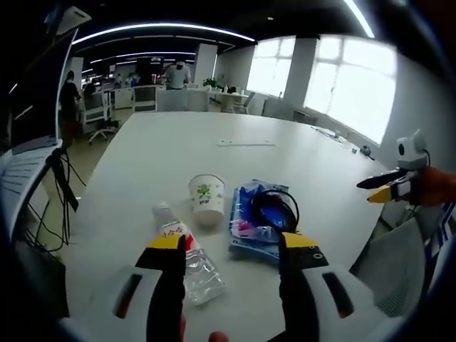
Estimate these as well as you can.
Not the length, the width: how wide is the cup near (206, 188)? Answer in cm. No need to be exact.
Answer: 6
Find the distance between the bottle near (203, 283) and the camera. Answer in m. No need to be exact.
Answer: 0.17
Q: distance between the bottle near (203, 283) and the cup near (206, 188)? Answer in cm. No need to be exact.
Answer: 16
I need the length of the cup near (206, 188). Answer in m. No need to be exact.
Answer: 0.10
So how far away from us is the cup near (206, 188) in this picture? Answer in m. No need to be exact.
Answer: 0.26
